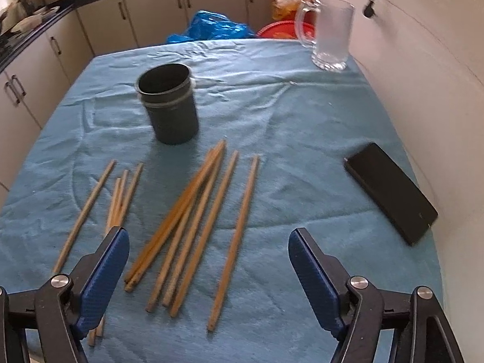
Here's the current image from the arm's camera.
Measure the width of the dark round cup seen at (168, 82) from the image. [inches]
Around 2.7 inches, I'd say.
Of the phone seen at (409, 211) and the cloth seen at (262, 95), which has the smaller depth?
Pretty sure it's the phone.
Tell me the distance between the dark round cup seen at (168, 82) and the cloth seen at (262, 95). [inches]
I'd say 6.9 inches.
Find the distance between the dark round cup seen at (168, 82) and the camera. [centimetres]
Approximately 37.0 centimetres.
